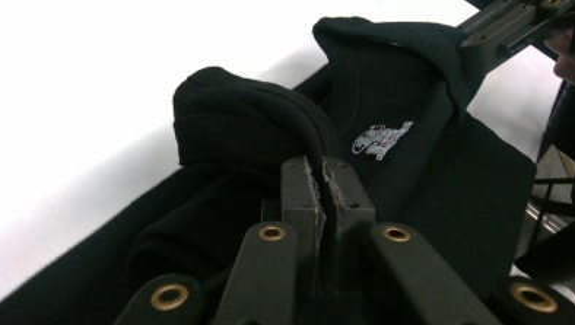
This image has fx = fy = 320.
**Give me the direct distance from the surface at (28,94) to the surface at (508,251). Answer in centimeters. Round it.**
roughly 34 centimeters

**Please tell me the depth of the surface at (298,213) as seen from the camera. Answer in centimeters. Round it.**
roughly 8 centimeters

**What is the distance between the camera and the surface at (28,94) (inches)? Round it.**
roughly 7 inches

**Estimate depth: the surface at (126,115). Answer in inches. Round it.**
roughly 8 inches

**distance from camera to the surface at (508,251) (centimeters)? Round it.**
roughly 24 centimeters

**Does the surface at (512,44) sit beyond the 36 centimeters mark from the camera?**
no

